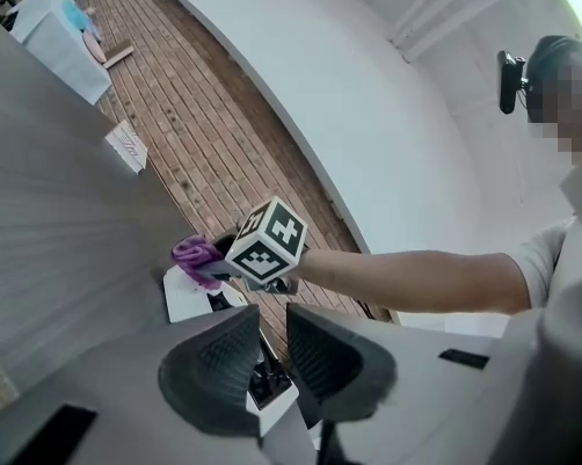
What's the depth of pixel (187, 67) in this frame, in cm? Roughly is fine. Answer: 65 cm
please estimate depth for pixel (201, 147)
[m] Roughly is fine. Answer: 0.74 m
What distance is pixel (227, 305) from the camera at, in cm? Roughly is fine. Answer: 32 cm
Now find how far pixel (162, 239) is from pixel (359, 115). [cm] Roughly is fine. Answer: 109 cm
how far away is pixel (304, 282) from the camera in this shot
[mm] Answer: 968 mm
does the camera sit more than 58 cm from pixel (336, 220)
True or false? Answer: true
